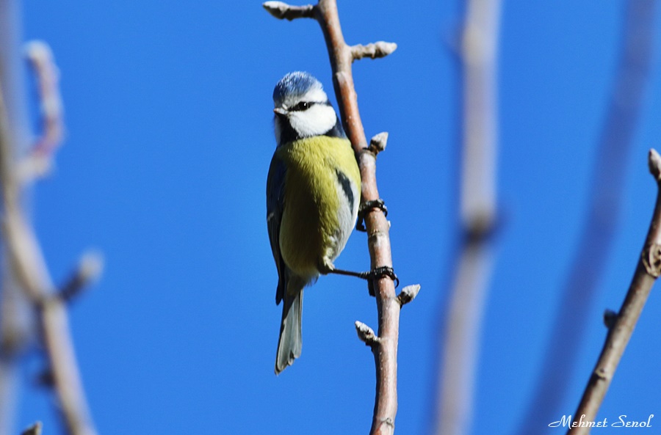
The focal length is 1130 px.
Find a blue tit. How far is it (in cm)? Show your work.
Position in the image: (306, 197)
Opposite edges: (289, 364), (315, 78)
Apparent size = √((315 − 289)² + (364 − 78)²) = 287 px
Actual size ≈ 11.3 cm
Distance = focal length × actual size / apparent size = 1130 × 11.3 / 287 = 44.5 cm
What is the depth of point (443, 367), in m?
0.211
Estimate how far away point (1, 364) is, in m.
0.214
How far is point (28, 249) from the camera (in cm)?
21.2
